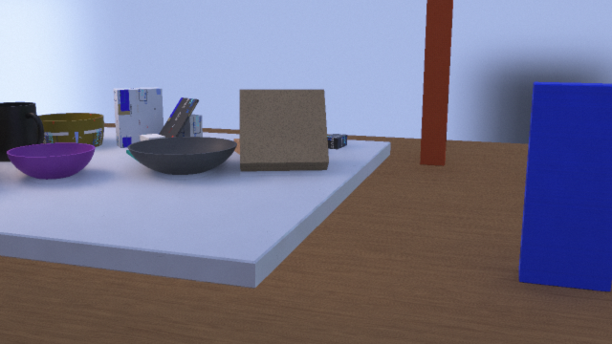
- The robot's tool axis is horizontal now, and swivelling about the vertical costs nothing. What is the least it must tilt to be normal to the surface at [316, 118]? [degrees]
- 35°
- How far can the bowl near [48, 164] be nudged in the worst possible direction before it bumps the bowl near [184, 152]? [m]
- 0.052 m
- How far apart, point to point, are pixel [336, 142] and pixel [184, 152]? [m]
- 0.316 m
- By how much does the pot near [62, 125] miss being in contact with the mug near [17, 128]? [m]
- 0.033 m
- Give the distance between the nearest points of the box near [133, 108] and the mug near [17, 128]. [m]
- 0.155 m
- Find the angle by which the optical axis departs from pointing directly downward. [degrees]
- 78°
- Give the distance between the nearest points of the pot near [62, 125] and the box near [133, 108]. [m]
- 0.027 m
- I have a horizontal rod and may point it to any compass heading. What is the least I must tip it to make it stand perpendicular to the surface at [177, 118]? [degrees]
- 39°
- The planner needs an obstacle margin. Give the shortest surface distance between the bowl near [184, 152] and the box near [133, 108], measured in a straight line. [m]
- 0.176 m
